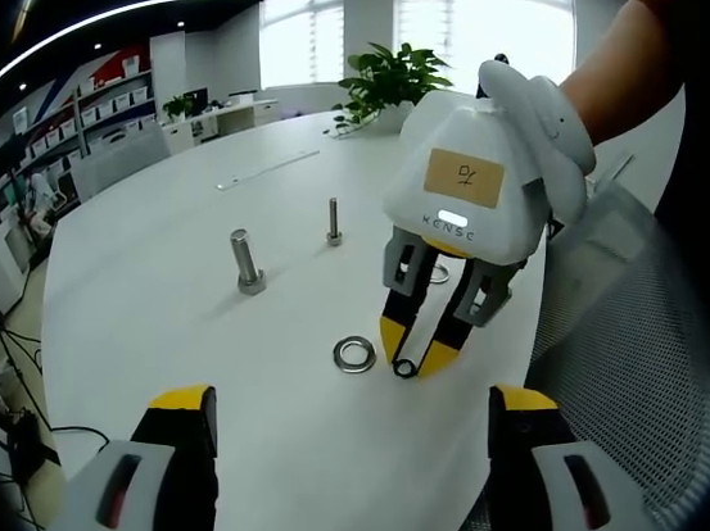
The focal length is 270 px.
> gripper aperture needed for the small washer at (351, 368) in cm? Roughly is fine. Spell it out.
four centimetres
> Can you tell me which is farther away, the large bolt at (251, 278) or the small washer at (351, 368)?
the large bolt
